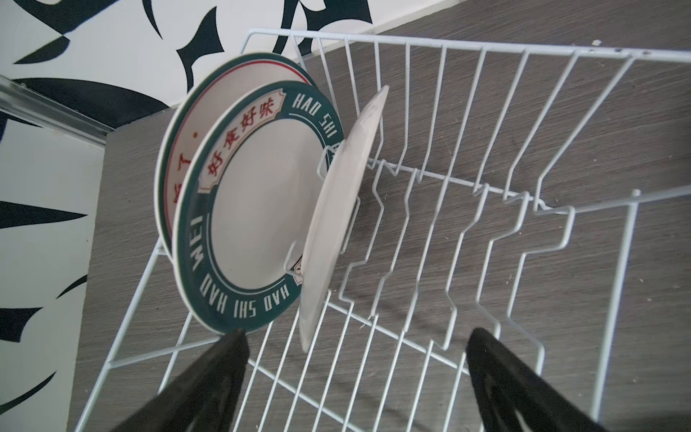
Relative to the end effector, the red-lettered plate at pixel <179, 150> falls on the left.
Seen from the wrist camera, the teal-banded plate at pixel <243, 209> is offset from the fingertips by 0.07 m left.
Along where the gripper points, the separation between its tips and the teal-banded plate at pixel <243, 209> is 0.08 m.
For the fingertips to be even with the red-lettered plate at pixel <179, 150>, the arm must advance 0.07 m.
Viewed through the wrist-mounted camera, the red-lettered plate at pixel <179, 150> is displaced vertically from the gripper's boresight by 0.06 m up.
